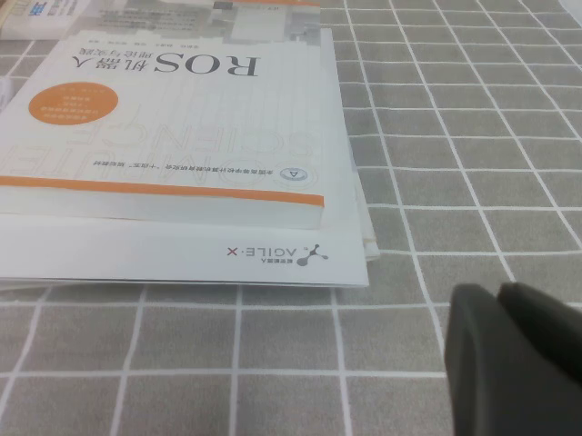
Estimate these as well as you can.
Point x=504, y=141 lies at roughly 39.4 cm from the camera.
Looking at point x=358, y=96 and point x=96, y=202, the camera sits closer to point x=96, y=202.
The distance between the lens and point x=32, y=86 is 35.0 cm.
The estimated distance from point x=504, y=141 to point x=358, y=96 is 11.4 cm.
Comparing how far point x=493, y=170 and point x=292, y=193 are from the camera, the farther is point x=493, y=170.
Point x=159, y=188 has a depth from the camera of 28.1 cm.
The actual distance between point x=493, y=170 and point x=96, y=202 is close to 25.1 cm.
